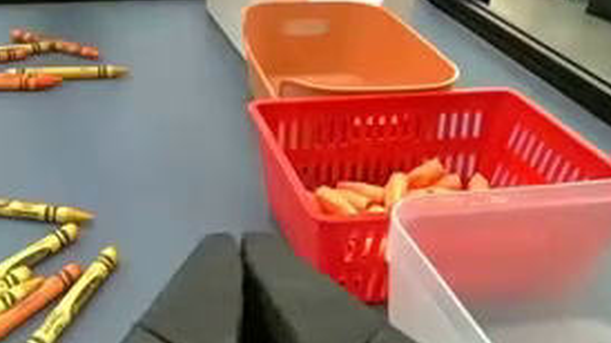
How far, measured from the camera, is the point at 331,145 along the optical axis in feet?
1.32

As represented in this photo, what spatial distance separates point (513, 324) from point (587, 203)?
61 mm

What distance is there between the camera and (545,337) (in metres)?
0.33

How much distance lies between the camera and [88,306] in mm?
309

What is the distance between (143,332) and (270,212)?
0.32m

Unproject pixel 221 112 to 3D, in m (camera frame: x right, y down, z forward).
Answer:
(-0.059, -0.041, 0.494)

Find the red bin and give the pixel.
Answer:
(435,181)

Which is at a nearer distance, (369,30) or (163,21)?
(369,30)

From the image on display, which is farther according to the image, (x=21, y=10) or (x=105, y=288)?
(x=21, y=10)

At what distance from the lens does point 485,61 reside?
62.3 centimetres

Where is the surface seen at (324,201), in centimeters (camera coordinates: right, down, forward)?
(0.8, 1.5, 38.4)

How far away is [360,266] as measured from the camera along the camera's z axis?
1.023 feet

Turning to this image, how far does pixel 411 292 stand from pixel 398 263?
1.2 centimetres

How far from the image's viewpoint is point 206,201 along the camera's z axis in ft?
1.29

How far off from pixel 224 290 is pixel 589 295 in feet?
0.97

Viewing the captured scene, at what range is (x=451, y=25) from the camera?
2.293 ft

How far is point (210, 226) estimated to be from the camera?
0.38m

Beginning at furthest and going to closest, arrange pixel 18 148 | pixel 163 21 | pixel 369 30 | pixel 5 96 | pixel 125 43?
pixel 163 21, pixel 125 43, pixel 369 30, pixel 5 96, pixel 18 148
